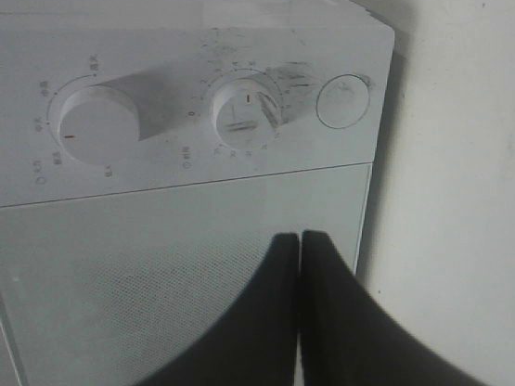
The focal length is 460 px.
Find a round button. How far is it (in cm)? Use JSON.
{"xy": [343, 99], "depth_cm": 28.1}
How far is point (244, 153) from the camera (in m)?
0.277
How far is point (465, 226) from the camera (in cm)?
24.9
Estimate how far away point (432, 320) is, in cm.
28.5
